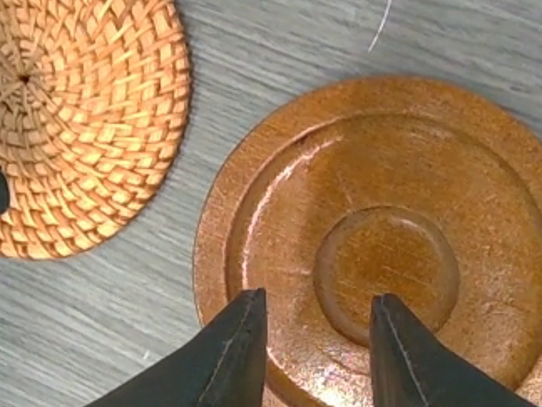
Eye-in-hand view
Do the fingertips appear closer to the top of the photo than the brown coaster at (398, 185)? No
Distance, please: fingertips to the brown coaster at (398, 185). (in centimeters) 4.5 cm
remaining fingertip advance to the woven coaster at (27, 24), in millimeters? 90 mm
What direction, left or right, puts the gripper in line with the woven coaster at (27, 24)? Left
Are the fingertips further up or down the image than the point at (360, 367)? Up
